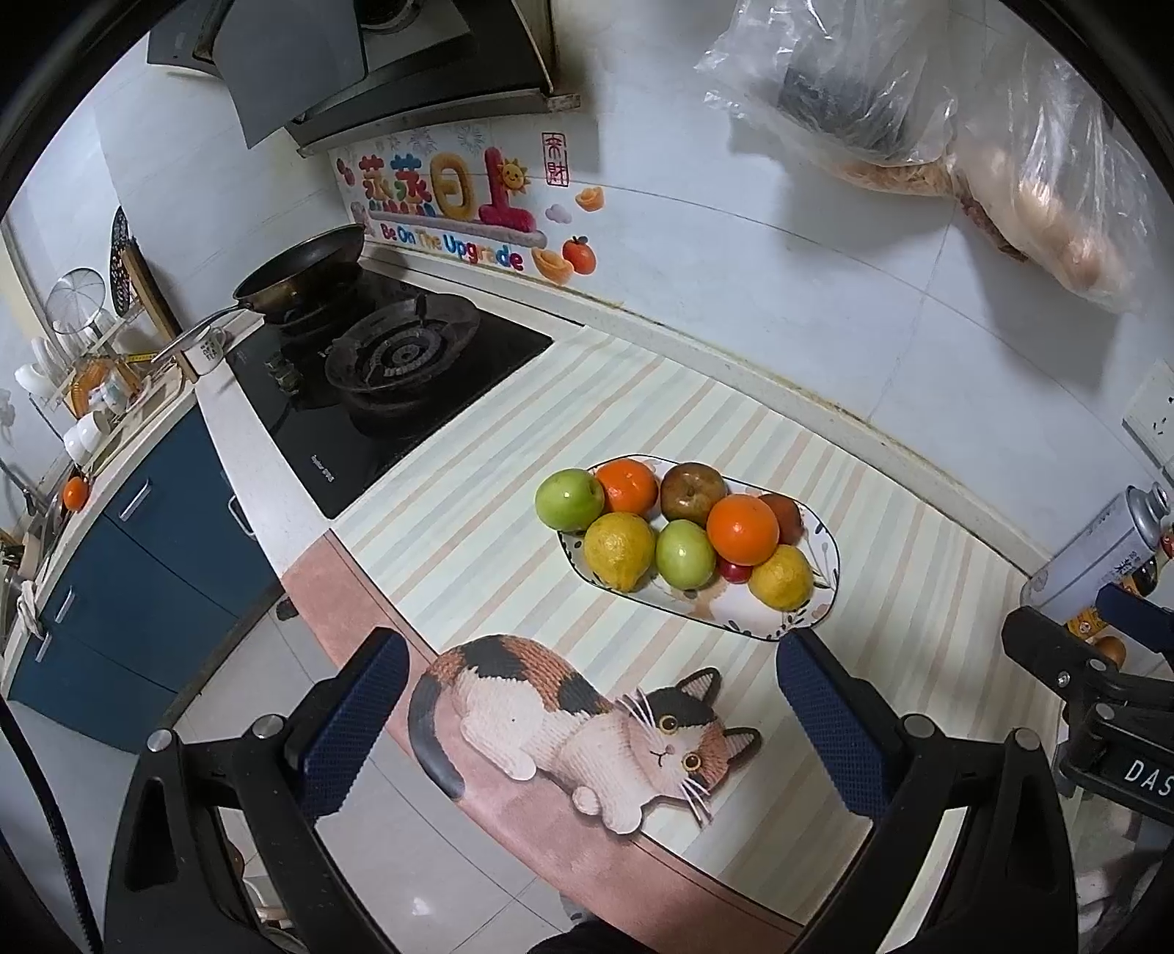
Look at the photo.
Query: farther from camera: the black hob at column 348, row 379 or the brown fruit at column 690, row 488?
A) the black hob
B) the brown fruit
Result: A)
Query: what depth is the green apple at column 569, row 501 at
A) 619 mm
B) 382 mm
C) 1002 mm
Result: B)
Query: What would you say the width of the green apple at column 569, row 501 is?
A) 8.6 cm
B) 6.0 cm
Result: B)
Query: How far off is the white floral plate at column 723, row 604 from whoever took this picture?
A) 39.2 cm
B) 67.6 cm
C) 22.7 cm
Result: A)
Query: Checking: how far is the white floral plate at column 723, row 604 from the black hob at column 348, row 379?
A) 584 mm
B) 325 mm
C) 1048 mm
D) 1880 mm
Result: A)
